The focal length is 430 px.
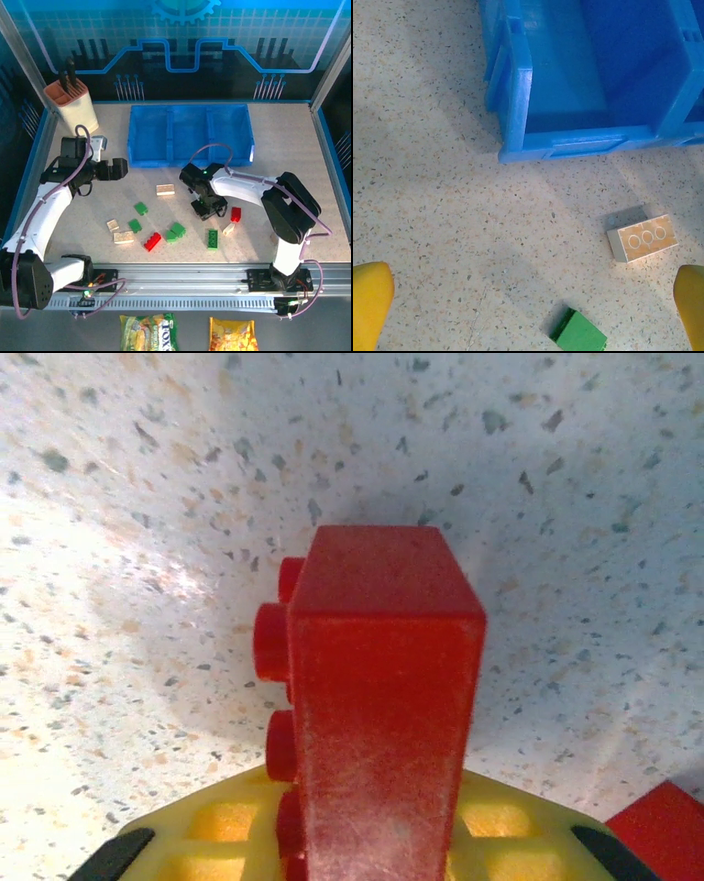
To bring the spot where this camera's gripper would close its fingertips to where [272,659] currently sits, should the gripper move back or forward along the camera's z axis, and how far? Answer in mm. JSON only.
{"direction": "back", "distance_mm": 36}

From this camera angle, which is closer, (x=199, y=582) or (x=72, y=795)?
(x=199, y=582)

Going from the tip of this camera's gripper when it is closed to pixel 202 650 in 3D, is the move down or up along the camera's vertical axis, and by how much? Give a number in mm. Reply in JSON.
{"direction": "up", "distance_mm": 29}

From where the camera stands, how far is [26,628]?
82 mm

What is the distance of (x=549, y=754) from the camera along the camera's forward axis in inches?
4.14

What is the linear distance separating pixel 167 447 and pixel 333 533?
3.0cm

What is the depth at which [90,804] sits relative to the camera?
0.106 m

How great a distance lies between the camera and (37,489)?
0.231ft

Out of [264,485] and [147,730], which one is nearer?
[264,485]

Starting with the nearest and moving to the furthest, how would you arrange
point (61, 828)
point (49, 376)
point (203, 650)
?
point (49, 376) < point (203, 650) < point (61, 828)

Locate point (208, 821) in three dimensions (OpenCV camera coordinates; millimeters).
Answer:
(-23, 32, 69)

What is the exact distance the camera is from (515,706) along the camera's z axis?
0.098m

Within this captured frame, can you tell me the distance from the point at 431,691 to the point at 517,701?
2.28 inches

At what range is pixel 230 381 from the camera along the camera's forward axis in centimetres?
6.4

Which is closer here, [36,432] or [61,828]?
[36,432]

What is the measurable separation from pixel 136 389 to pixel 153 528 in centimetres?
2.1

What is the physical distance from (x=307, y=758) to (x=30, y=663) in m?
0.069

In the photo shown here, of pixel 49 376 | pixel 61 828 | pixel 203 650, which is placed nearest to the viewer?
pixel 49 376

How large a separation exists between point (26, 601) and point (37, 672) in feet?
0.054

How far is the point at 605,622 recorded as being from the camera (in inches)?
3.46

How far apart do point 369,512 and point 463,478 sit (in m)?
0.017

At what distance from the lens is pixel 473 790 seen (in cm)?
7.4

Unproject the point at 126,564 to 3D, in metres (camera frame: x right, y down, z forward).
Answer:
(-0.041, -0.010, 0.077)

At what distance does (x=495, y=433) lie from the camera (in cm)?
7.0

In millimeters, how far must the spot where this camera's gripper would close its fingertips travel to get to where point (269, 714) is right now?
25

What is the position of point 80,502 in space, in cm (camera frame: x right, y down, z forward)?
(-4.6, -2.0, 7.2)

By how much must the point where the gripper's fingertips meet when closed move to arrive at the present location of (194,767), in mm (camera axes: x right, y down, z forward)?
(-39, 0, 9)
